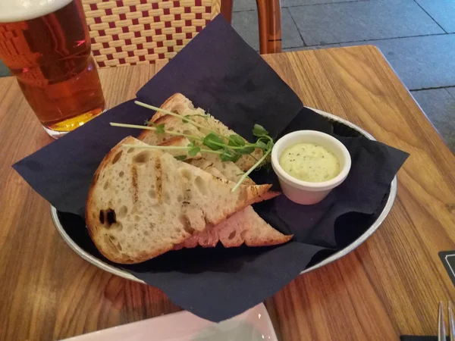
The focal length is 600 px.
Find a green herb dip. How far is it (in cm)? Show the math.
Position in the image: (309, 162)
Endpoints: (280, 157), (339, 168)
Size in pixels = √((339 - 280)² + (168 - 157)²) = 60 px
True size ≈ 4.9 cm
Depth = focal length · true size / size in pixels = 600 · 4.9 / 60 = 49.0 cm
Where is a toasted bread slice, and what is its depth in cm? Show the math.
Position in the image: (155, 203)
Endpoints: (86, 211), (268, 189)
Size in pixels = √((268 - 86)² + (211 - 189)²) = 183 px
True size ≈ 13.4 cm
Depth = focal length · true size / size in pixels = 600 · 13.4 / 183 = 43.9 cm
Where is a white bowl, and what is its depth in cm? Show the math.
Position in the image: (305, 186)
Endpoints: (288, 198), (331, 136)
Size in pixels = √((331 - 288)² + (198 - 136)²) = 75 px
True size ≈ 6.0 cm
Depth = focal length · true size / size in pixels = 600 · 6.0 / 75 = 48.0 cm
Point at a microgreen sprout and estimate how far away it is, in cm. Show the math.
Position in the image: (210, 142)
Endpoints: (111, 122), (269, 152)
Size in pixels = √((269 - 111)² + (152 - 122)²) = 161 px
True size ≈ 12.9 cm
Depth = focal length · true size / size in pixels = 600 · 12.9 / 161 = 48.1 cm
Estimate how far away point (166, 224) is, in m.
0.430
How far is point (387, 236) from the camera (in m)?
0.463
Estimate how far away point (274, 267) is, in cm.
42.0
